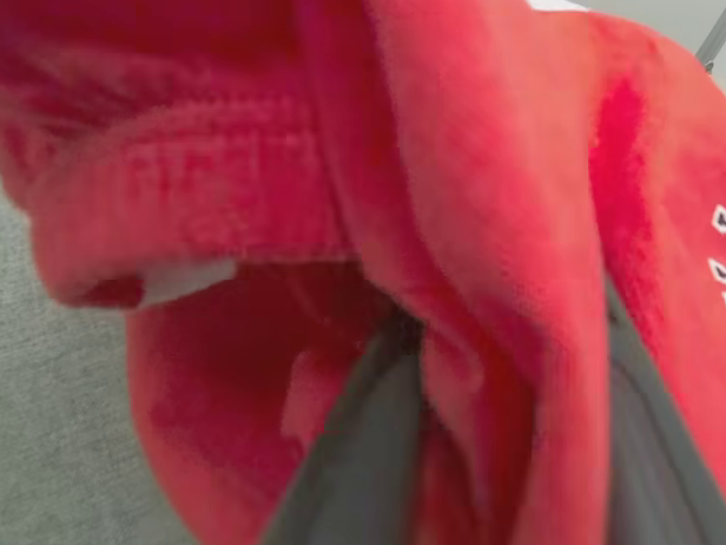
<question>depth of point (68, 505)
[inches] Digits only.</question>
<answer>5.6</answer>
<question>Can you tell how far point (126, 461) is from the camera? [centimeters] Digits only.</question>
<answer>14.9</answer>
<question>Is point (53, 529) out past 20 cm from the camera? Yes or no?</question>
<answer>No</answer>
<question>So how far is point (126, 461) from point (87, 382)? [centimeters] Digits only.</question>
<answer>2.5</answer>
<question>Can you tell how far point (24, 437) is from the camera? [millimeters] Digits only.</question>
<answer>153</answer>
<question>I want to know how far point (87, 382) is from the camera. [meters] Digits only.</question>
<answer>0.162</answer>
